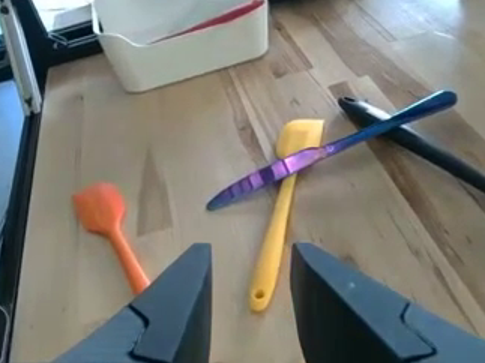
to reach the orange spatula near (98,200) do the jaws go right? (Y/N) N
depth of the orange spatula near (98,200) ~43.8 centimeters
L/R offset to the iridescent purple utensil near (440,101) from the tips? Right: 18.2 centimeters
does the tool need to go right to center on the yellow spatula near (301,134)
(Y/N) Y
